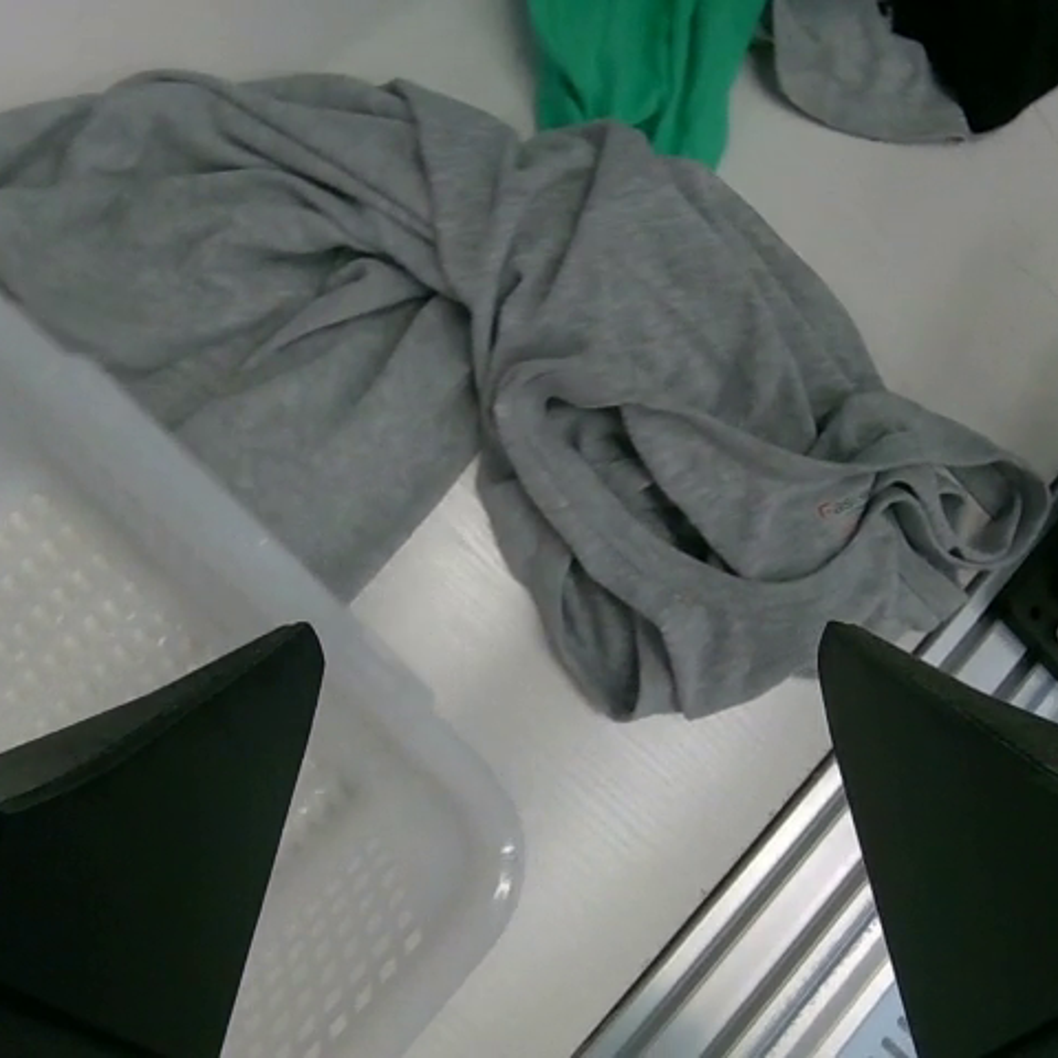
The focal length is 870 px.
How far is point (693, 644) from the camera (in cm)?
35.0
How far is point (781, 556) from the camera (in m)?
0.35
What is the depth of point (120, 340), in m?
0.32
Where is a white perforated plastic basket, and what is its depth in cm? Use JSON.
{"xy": [58, 563], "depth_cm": 32.4}
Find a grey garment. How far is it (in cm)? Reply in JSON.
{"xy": [329, 274], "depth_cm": 34.3}
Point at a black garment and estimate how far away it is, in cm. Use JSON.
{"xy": [999, 54], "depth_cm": 41.9}
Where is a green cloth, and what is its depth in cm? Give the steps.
Location: (646, 65)
Opposite edges: (541, 82), (730, 82)
Span in pixels = 730 − 541 = 189 px
Real span ≈ 8.4 cm
Distance = focal length × real span ÷ span in pixels = 870 × 8.4 ÷ 189 = 38.7 cm
